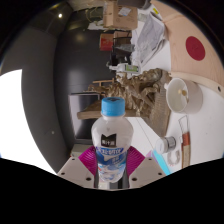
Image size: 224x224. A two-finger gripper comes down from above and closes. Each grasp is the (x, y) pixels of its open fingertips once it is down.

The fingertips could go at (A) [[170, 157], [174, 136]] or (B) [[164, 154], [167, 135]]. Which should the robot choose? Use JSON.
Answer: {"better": "B", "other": "slips"}

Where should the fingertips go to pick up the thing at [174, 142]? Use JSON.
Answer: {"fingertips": [[164, 134], [166, 155]]}

